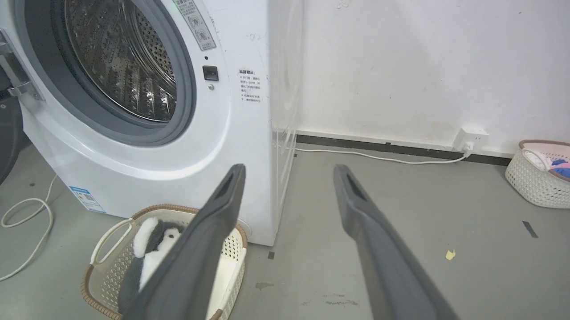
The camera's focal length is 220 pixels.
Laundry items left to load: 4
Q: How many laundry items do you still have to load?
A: I still have 4 laundry items to load.
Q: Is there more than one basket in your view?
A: Yes, there are two baskets in view.
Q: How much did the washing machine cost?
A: I can't tell from here.
Q: Along the optical axis, what's the offset from the point at (x=50, y=124) to the point at (x=477, y=25)? Report lengths in centimeters. Digits only.
A: 16.8
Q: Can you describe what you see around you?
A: I see a white front-loading washing machine with its door open, standing on a grey floor by a white wall. A basket with a fluffy grey and white item sits in front of it, and another basket with a few things in it is off to the right. A white cable runs along the wall to a power socket, and my two dark gripper fingers reach in from the bottom.
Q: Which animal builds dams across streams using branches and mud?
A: Beavers build dams from branches and mud.
